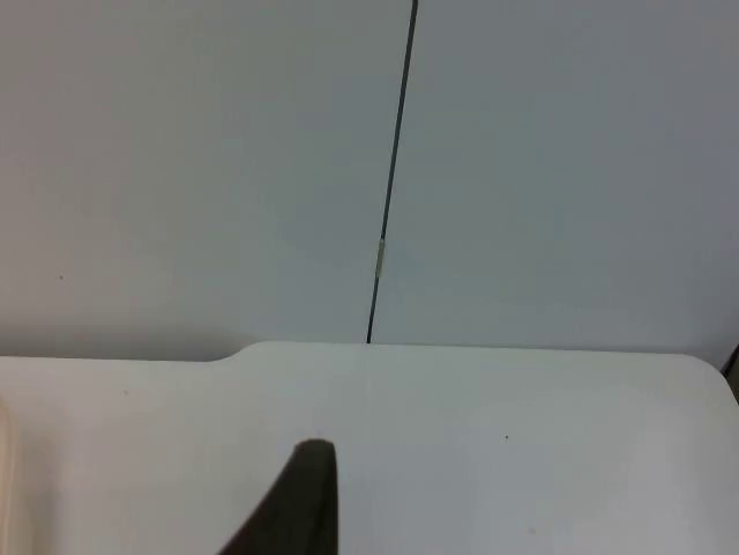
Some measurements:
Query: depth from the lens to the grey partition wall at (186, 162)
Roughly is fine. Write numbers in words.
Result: fifty-eight centimetres
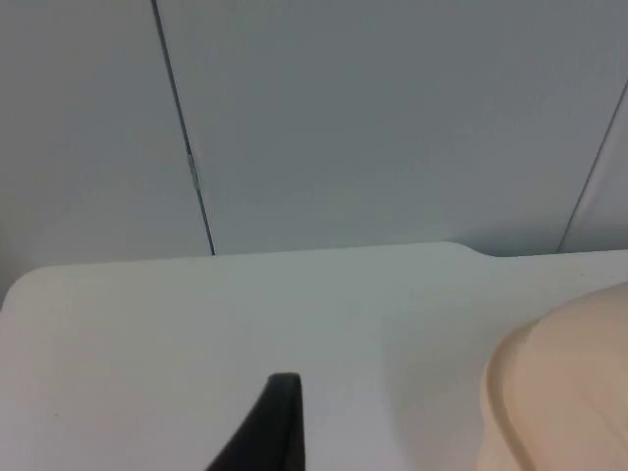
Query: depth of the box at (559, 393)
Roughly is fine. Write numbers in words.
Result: thirty-five centimetres
